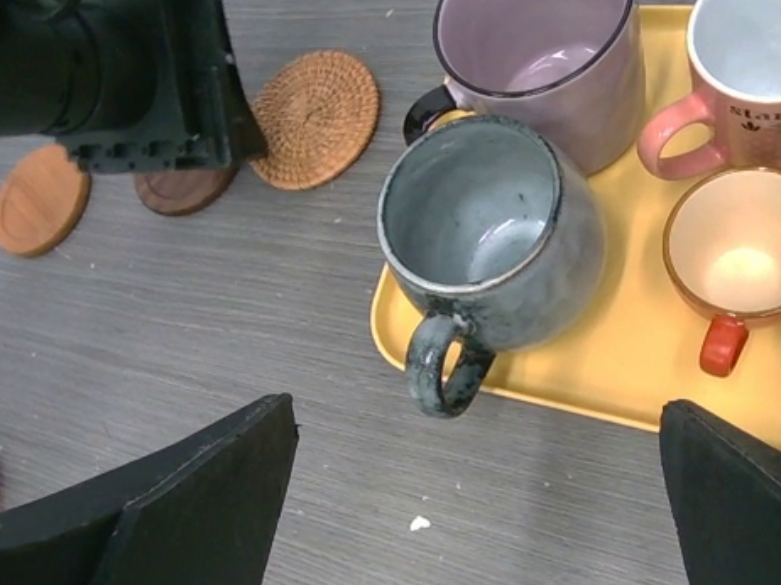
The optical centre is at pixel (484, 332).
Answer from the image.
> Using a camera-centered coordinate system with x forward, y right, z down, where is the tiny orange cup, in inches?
[11.6, 4.7, -1.6]
